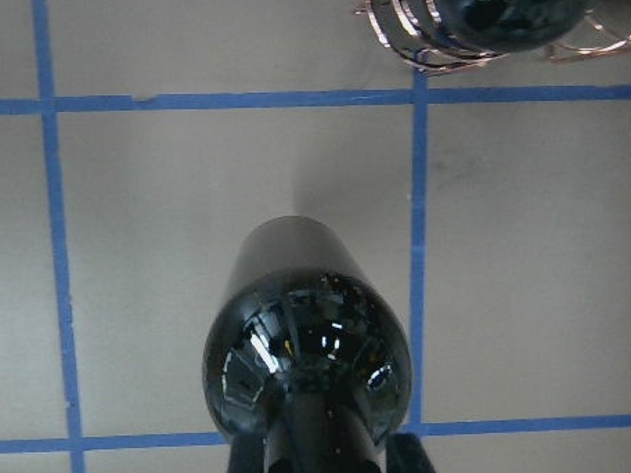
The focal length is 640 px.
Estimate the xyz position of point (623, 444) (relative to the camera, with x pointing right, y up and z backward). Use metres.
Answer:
(0.230, -0.156, -0.491)

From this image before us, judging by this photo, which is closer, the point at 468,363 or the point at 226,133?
the point at 226,133

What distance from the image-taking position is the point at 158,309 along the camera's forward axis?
17.28 inches

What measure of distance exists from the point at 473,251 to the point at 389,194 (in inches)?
2.86

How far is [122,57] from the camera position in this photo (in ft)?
1.33

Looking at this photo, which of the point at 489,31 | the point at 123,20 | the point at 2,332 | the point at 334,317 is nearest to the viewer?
the point at 334,317

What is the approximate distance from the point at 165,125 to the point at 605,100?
29.6cm

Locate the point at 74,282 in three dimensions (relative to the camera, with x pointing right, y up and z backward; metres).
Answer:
(-0.165, -0.032, -0.430)

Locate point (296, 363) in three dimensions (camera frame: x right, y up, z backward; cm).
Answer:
(-0.6, -3.7, -18.9)

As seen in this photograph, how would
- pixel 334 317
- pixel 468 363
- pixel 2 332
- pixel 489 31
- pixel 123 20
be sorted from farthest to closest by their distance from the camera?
pixel 468 363 > pixel 2 332 > pixel 123 20 > pixel 489 31 > pixel 334 317

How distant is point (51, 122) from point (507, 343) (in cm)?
34.9

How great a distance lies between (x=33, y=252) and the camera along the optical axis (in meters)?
0.42

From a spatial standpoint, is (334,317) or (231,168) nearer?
(334,317)

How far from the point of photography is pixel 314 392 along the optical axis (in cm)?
17.6

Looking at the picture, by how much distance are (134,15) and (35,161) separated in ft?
0.38

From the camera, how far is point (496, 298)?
460mm

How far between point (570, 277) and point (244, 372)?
13.13 inches

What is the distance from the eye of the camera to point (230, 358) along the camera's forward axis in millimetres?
203

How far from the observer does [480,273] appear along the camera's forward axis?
17.93 inches

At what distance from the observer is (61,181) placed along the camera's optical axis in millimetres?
417

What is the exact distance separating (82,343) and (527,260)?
31.7cm

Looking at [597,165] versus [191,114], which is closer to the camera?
[191,114]

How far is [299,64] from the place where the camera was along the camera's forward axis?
1.368ft
